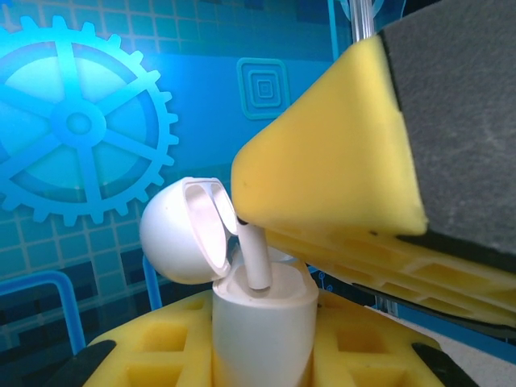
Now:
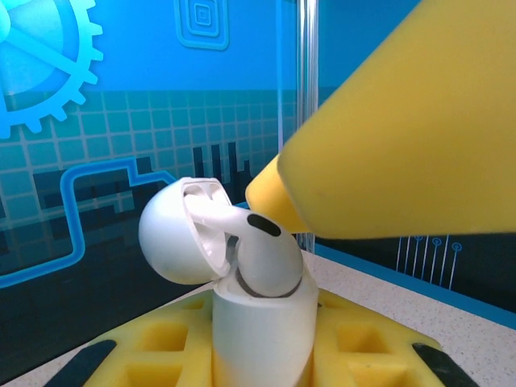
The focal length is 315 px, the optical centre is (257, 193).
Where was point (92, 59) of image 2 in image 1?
[169, 144]
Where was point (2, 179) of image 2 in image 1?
[95, 260]
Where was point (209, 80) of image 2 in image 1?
hidden
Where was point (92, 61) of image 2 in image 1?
[169, 146]
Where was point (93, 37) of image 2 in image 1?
[170, 125]
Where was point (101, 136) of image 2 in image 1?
hidden
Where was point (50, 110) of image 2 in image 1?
[135, 193]
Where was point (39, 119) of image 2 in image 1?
[126, 203]
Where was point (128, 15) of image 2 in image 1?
[199, 101]
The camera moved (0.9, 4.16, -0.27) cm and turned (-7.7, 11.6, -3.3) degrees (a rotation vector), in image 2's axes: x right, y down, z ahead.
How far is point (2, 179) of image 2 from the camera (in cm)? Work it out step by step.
In image 1: (95, 260)
Lens distortion: small
With the camera's turn undone = (95, 260) rotated by (7.7, -11.6, 3.3) degrees = (5, 210)
Disparity in y = 210 - 179 = 31 px
Pixels from centre = 210 - 193 = 17 px
Depth = (focal length × move down - pixels from centre × move ahead) / disparity = (315 × 4.16 - 17 × (-0.27)) / 31 = (1310.4 - (-4.59)) / 31 = 1314.99 / 31 = 42.4 cm
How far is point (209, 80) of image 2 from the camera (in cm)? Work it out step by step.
In image 1: hidden, so can't triangulate
Estimated depth ≈ 60.6 cm
